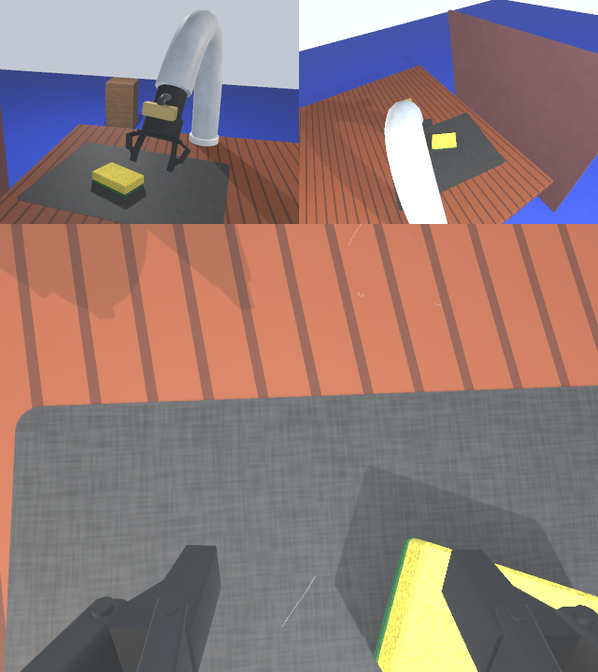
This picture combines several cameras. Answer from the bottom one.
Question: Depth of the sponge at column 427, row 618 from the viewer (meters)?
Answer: about 0.163 meters

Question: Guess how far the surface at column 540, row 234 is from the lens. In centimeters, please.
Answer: about 22.6 centimeters

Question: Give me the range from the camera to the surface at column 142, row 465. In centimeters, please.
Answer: about 18.8 centimeters

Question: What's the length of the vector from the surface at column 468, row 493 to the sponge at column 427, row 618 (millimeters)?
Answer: about 74 millimeters

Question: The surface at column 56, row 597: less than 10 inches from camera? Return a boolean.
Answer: true

